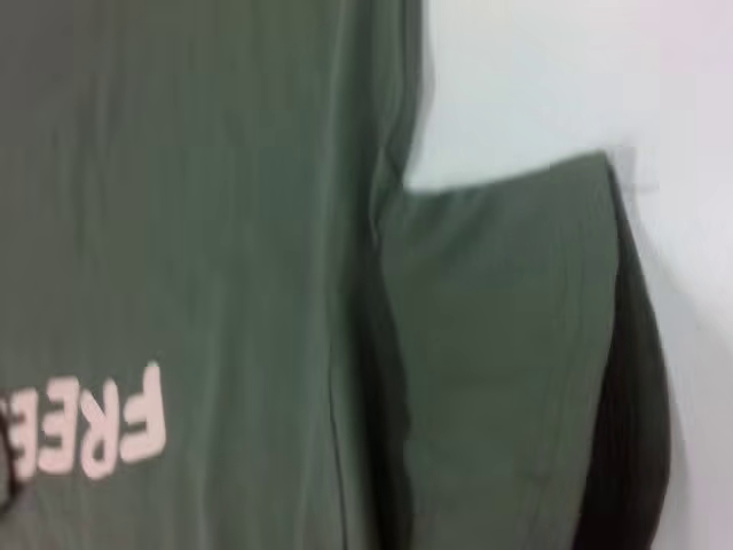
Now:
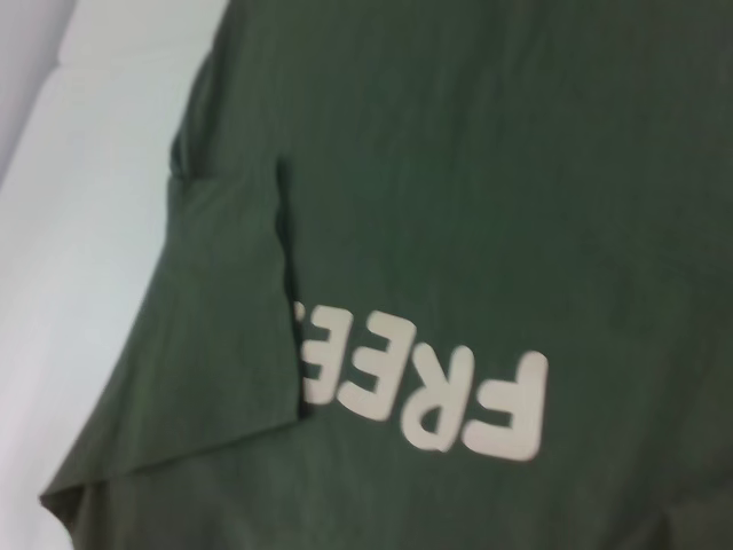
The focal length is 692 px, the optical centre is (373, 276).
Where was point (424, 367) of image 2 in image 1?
[88, 409]
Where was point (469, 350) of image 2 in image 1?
[112, 380]
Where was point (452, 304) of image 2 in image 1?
[99, 350]
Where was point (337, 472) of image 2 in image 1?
[47, 527]
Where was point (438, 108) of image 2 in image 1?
[67, 198]
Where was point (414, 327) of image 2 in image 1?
[76, 378]
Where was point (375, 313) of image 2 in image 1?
[50, 379]
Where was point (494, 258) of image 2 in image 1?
[118, 302]
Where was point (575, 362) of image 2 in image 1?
[176, 359]
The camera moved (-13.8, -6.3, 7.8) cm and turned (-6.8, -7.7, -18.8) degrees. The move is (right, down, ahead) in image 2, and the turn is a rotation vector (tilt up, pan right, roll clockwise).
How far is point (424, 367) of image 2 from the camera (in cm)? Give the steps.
Match in image 1: (88, 409)
Lens distortion: small
Corrected for the turn = (88, 409) rotated by (6.8, 7.7, 18.8) degrees = (179, 244)
Shift in x = 179 − 424 = -245 px
Pixels from centre = 179 − 373 = -194 px
Depth = (focal length × move right − pixels from centre × move ahead) / shift = (692 × (-13.8) − (-194) × 7.8) / (-245) = (-9549.6 − (-1513.2)) / (-245) = -8036.4 / (-245) = 32.8 cm
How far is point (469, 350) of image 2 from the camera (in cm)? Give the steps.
Match in image 1: (112, 380)
Lens distortion: small
Corrected for the turn = (112, 380) rotated by (6.8, 7.7, 18.8) degrees = (208, 225)
Shift in x = 208 − 469 = -261 px
Pixels from centre = 208 − 373 = -165 px
Depth = (focal length × move right − pixels from centre × move ahead) / shift = (692 × (-13.8) − (-165) × 7.8) / (-261) = (-9549.6 − (-1287)) / (-261) = -8262.6 / (-261) = 31.7 cm
